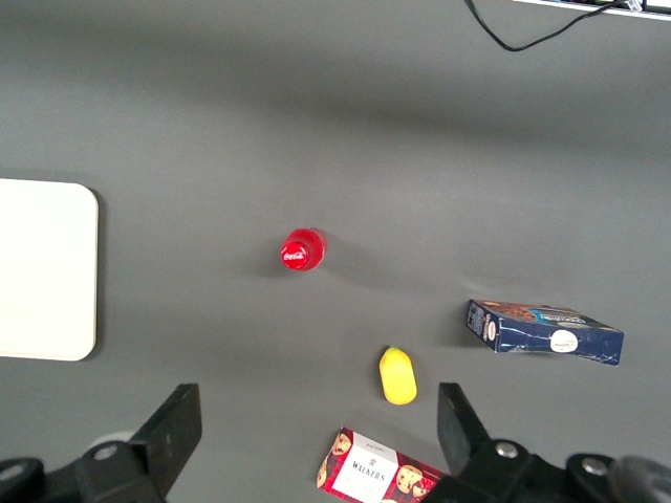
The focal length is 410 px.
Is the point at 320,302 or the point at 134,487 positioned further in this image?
the point at 320,302

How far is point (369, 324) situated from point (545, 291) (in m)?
0.258

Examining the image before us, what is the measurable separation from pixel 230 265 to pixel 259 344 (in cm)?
12.1

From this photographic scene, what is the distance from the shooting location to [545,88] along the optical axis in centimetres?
56.2

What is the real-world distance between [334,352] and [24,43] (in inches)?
23.91

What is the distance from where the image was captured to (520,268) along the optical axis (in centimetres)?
57.6

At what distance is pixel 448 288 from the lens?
0.576 meters

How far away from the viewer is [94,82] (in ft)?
1.819

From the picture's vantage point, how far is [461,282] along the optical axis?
576 mm

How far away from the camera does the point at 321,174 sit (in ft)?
1.850

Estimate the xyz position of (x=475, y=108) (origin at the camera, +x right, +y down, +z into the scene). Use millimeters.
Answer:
(189, -201, 562)

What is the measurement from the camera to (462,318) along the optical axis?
57.9cm

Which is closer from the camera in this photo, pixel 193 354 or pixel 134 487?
pixel 134 487

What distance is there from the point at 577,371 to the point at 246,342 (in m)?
0.484

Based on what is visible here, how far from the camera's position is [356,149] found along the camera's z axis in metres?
0.562

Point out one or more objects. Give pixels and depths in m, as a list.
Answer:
- coke bottle (303, 252): 0.429 m

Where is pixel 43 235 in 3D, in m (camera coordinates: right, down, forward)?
(-0.421, -0.024, 0.568)

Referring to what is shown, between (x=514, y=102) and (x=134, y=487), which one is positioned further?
(x=514, y=102)
